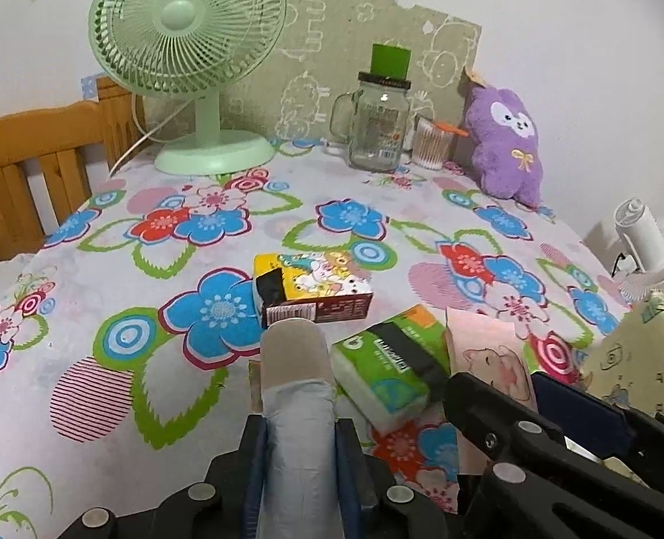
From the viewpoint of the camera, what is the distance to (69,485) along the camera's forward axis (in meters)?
0.11

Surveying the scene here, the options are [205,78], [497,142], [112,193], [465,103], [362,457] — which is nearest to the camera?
[362,457]

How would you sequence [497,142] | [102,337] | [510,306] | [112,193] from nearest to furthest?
[102,337] < [510,306] < [112,193] < [497,142]

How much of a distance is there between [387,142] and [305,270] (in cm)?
30.2

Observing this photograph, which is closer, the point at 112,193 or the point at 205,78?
the point at 205,78

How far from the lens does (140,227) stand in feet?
1.01

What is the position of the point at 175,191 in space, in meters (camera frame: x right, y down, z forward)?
(-0.178, -0.099, 0.377)

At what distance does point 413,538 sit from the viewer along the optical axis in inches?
2.14

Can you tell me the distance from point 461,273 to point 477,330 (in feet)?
0.57

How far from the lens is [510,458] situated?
0.07 m

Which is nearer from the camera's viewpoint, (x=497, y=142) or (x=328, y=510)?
(x=328, y=510)

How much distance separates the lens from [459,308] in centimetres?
26.4

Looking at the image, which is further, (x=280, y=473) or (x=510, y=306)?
(x=510, y=306)

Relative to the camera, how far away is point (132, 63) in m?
0.29

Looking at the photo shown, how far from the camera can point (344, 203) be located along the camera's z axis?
0.38 m

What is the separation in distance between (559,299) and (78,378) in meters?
0.41

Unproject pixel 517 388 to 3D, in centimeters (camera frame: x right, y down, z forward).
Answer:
(7.8, 4.5, 12.3)

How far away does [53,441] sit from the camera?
12.8 cm

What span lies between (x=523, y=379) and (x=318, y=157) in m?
0.45

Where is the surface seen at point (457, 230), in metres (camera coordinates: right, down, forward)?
(0.141, -0.048, 0.377)

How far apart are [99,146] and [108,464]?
60.5cm

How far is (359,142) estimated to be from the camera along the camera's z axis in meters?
0.46

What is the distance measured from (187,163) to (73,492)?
0.40 meters
